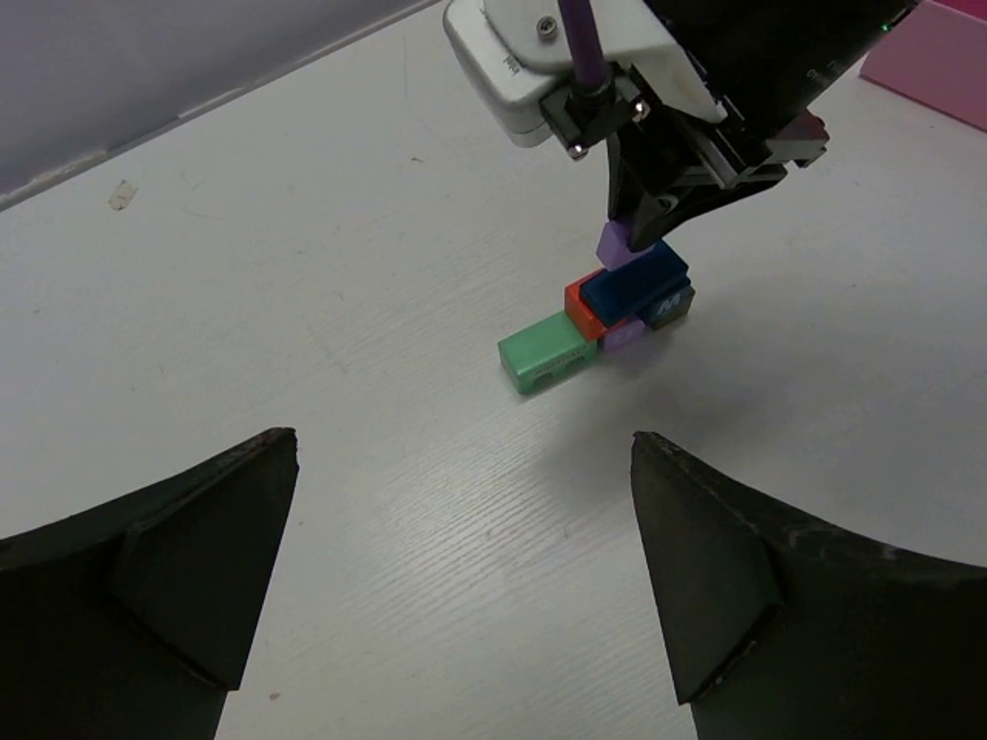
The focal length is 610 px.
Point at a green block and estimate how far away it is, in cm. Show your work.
Position in the image: (543, 349)
Opposite edges: (506, 372), (579, 332)
Apparent size = sqrt((579 - 506)^2 + (372 - 332)^2) = 83 px
Physical size ≈ 5.5 cm
Depth = focal length * physical size / apparent size = 610 * 5.5 / 83 = 40.4 cm
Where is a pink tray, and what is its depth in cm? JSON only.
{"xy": [933, 63], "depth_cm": 44.7}
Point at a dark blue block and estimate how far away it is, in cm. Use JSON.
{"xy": [636, 287], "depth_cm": 35.6}
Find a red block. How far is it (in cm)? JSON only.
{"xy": [585, 302], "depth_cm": 37.0}
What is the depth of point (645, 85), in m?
0.18
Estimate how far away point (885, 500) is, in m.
0.36
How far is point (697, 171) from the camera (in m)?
0.20
